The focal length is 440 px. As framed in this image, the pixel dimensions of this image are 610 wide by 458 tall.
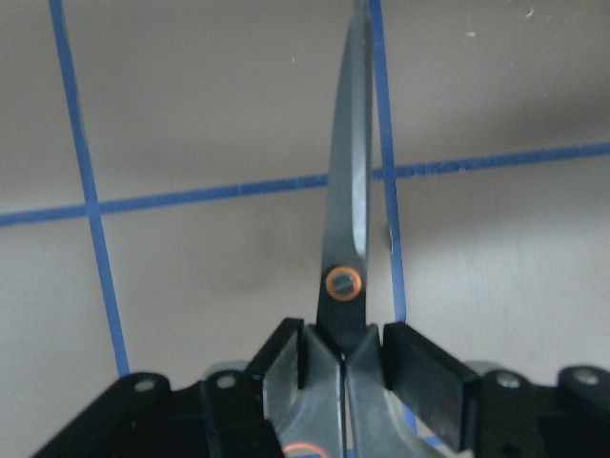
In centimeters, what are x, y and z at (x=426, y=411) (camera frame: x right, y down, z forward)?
(3.2, 4.9, 11.8)

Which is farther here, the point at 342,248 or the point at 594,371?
the point at 342,248

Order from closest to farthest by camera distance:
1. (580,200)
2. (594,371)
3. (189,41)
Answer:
(594,371), (189,41), (580,200)

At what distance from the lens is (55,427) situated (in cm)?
35.3

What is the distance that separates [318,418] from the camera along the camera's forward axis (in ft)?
0.418

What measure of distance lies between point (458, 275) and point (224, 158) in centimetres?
21.4

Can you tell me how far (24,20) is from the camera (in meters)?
0.335

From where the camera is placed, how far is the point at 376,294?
36.2 centimetres

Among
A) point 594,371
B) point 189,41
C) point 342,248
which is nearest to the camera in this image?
point 594,371

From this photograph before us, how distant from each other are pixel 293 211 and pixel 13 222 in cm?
21.8

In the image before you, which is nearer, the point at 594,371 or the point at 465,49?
the point at 594,371

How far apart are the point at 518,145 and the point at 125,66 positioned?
321 millimetres

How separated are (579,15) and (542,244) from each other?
18.8 centimetres

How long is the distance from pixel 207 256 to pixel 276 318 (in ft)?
0.246

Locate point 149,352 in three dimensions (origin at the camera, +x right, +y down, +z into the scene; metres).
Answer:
(-0.128, 0.100, 0.353)

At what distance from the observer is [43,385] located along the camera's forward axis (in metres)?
0.350

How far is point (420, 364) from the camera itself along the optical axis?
0.395 feet

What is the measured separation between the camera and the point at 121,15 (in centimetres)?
33.8

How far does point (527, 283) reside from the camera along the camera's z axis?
0.371 meters

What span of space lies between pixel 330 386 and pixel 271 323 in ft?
0.766

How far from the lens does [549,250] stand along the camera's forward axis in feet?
1.215

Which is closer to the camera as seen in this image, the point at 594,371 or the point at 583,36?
the point at 594,371

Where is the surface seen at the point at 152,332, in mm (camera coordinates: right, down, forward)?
(-125, 84, 353)
